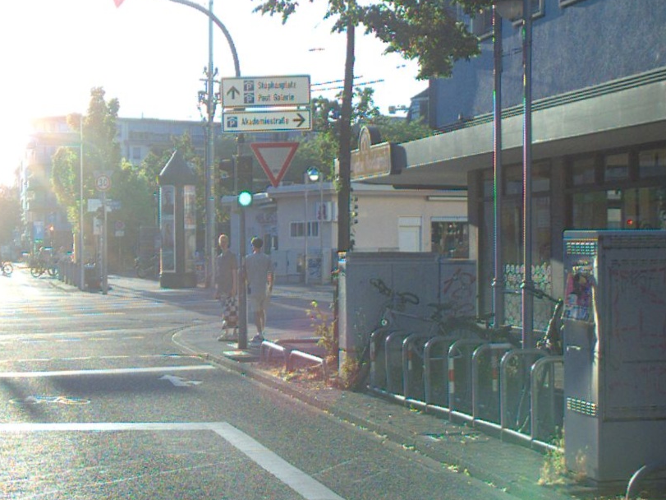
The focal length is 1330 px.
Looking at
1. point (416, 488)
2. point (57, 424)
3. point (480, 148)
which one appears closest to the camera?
point (416, 488)

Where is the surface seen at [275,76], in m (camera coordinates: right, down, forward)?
(-0.96, -2.76, 22.07)

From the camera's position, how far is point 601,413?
9096 millimetres

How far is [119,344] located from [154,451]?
42.6 feet

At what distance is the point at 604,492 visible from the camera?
892cm

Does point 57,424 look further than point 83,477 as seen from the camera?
Yes

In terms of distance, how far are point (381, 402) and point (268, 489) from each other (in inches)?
193

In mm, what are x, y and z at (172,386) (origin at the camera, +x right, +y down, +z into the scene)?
(-1935, 1578, 15909)

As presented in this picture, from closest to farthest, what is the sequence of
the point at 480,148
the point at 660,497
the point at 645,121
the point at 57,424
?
the point at 660,497 → the point at 57,424 → the point at 645,121 → the point at 480,148

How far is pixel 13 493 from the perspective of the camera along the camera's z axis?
8563 millimetres

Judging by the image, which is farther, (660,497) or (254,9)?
(254,9)

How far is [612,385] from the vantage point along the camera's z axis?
29.7 ft

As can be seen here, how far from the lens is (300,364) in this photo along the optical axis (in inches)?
738

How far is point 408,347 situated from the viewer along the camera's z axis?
531 inches

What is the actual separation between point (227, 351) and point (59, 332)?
6792 millimetres

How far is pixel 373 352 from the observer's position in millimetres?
14272

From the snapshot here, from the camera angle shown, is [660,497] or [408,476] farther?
[408,476]

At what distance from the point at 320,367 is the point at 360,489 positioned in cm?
798

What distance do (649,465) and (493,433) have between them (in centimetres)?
247

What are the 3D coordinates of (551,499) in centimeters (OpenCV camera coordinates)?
(141, 155, 881)

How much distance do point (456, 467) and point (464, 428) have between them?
145cm

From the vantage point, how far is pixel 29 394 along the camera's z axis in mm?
14681

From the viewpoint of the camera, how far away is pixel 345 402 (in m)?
13.8
